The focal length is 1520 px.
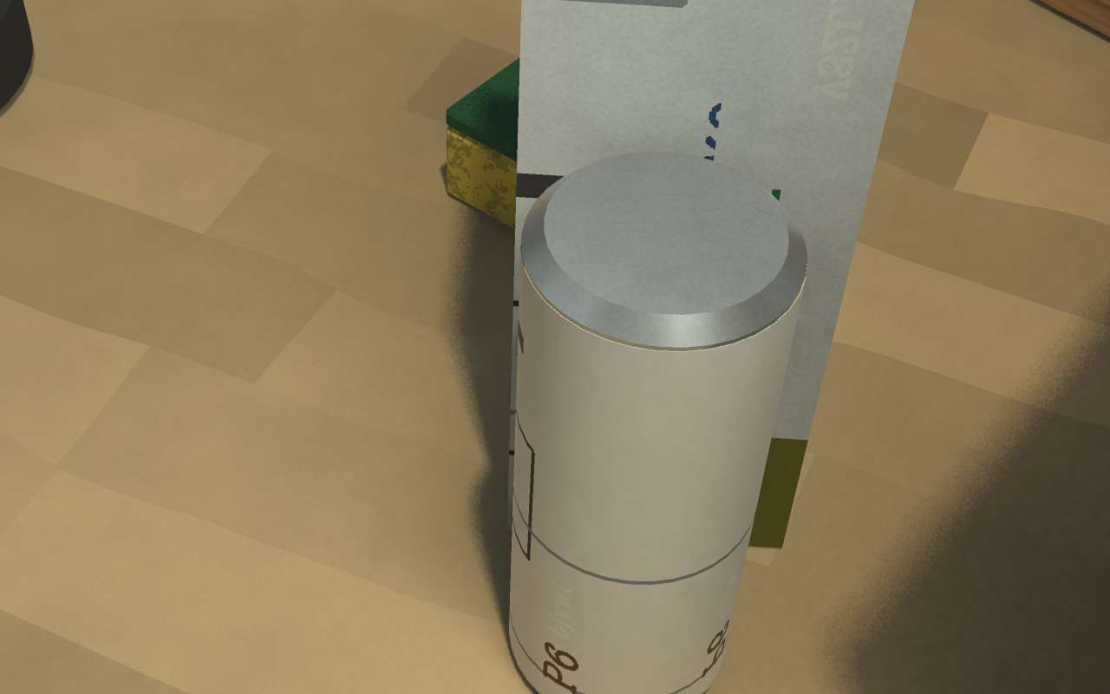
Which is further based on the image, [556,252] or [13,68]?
[13,68]

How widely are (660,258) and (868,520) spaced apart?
0.16 m

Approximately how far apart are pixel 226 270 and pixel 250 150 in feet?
0.19

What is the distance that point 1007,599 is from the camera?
38.8cm

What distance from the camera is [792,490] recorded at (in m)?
0.38

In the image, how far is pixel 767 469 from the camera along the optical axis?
14.71 inches

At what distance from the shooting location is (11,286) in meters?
0.45

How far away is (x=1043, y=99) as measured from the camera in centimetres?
53.9

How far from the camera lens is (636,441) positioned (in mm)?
282

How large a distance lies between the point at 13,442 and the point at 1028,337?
0.957 ft

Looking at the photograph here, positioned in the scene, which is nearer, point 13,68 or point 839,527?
point 839,527

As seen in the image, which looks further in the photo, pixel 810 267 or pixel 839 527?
pixel 839 527

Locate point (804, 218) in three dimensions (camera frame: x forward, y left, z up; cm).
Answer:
(31.5, -5.2, 2.7)

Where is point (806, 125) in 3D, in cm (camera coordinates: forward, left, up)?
(29.9, -4.9, 4.3)

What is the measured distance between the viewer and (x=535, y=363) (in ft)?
0.94

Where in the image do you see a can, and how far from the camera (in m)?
[643,417], 0.277 m

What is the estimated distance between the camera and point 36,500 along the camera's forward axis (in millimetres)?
398

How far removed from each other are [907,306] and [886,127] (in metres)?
0.09
